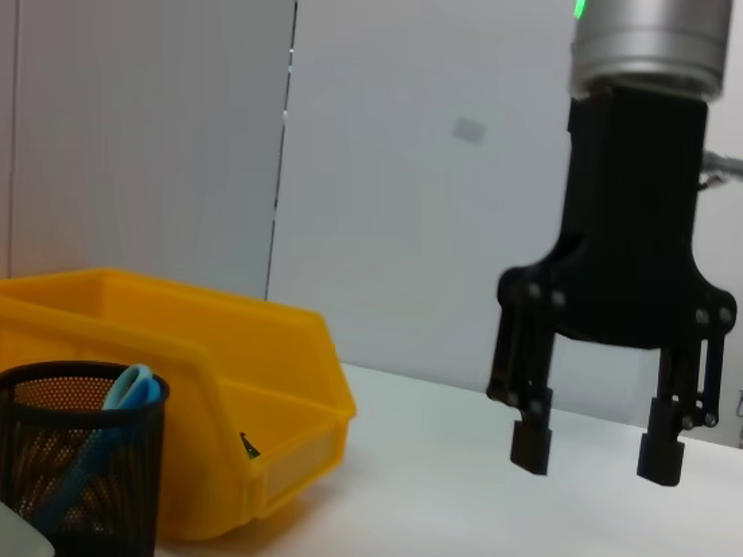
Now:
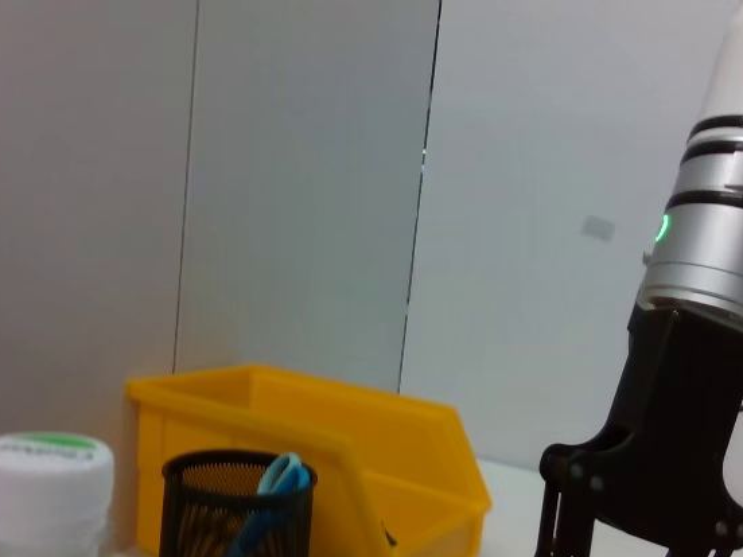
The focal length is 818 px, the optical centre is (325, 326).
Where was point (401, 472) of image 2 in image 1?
[265, 381]
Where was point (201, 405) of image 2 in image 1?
[39, 312]
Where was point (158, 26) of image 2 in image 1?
out of view
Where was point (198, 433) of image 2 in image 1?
[37, 343]
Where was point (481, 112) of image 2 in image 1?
[351, 0]
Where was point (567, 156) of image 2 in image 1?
[438, 53]
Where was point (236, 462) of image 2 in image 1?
[79, 374]
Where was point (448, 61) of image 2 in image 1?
out of view
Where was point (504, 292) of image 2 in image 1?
[373, 195]
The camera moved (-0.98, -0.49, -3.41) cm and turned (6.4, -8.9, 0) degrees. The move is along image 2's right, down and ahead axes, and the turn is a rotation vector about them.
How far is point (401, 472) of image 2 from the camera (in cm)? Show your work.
In image 1: (265, 381)
Lens distortion: small
With the camera's turn undone = (265, 381) rotated by (-6.4, 8.9, 0) degrees = (393, 474)
Disparity in x = 393 - 401 = -8 px, too small to triangulate
Depth ≈ 59.4 cm
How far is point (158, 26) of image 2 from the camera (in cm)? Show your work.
In image 1: out of view, so can't triangulate
Depth ≈ 54.4 cm
